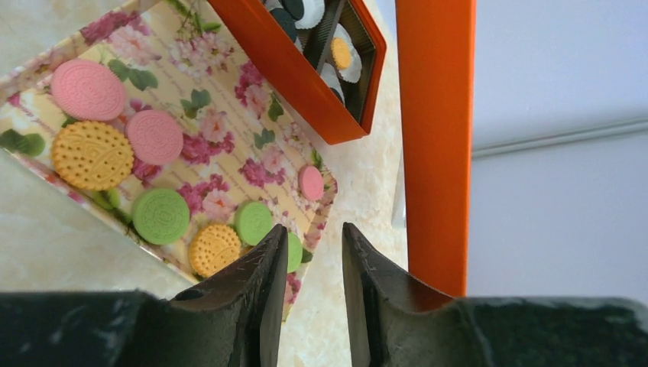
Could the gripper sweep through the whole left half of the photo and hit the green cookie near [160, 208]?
yes

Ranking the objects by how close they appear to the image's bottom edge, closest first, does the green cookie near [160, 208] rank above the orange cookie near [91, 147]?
yes

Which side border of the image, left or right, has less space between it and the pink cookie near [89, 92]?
left

